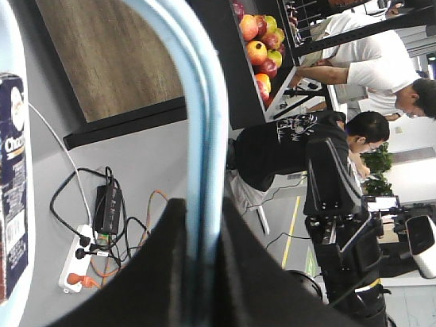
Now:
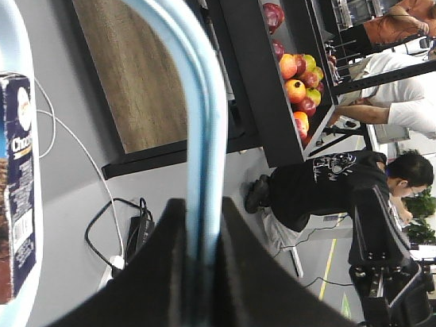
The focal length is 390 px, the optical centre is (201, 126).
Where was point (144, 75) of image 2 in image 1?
[102, 40]
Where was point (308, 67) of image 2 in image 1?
[269, 29]
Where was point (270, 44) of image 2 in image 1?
[230, 4]
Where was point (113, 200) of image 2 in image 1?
[77, 170]
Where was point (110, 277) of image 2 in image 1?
[79, 246]
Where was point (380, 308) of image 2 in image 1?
[332, 253]
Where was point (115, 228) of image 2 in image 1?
[81, 198]
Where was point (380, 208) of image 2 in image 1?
[332, 159]
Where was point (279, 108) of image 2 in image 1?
[241, 71]
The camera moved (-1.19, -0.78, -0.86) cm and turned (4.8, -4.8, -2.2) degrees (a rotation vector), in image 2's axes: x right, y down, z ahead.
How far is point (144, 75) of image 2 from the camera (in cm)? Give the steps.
Same point in image 1: (102, 40)
Lens distortion: small
Corrected for the turn = (102, 40) rotated by (-4.8, 4.8, 2.2) degrees = (140, 72)
Disparity in x = 140 - 144 = -4 px, too small to triangulate
Depth by eye ~ 129.7 cm
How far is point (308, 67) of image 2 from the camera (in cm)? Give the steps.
Same point in image 1: (269, 29)
Lens distortion: small
Corrected for the turn = (269, 29) rotated by (-4.8, 4.8, 2.2) degrees = (305, 65)
Disparity in x = 305 - 308 = -3 px, too small to triangulate
Depth by eye ~ 147.5 cm
